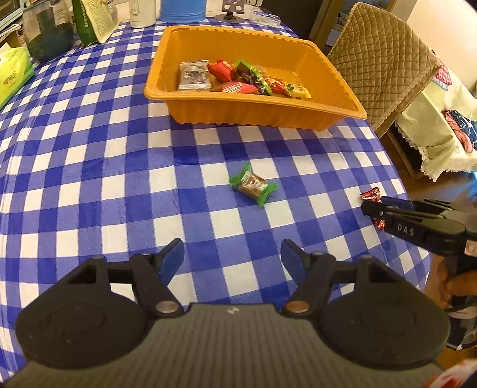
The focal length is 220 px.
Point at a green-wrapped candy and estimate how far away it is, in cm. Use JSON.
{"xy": [252, 184], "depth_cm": 22.2}
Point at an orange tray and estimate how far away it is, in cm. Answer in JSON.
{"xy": [253, 115], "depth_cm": 25.6}
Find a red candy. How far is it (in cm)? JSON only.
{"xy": [370, 194], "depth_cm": 24.9}
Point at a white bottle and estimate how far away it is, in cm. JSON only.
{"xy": [142, 13], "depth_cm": 37.4}
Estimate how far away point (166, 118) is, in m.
0.262
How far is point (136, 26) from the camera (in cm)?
40.1
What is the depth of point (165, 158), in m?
0.233
